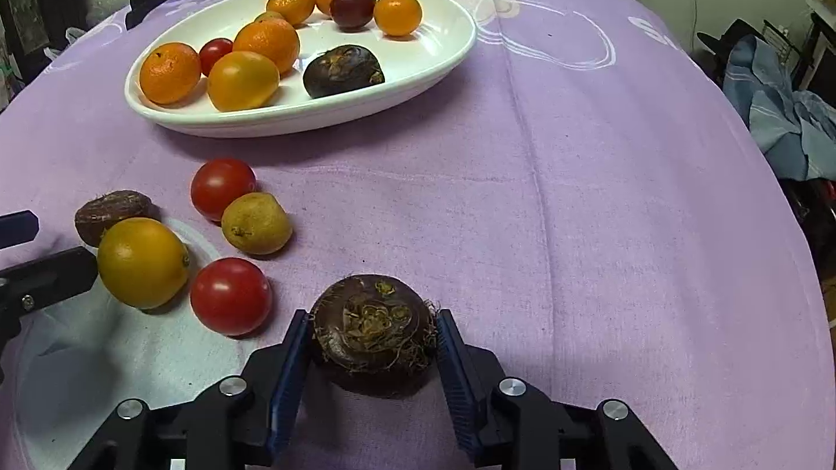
Where, right or left, would the yellow-orange citrus be in a top-bottom flipped copy of the picture? Answer: left
Suppose a robot drags the yellow-orange citrus a little to the left. Relative to the image, is that toward the centre or away from the centre? Answer: away from the centre
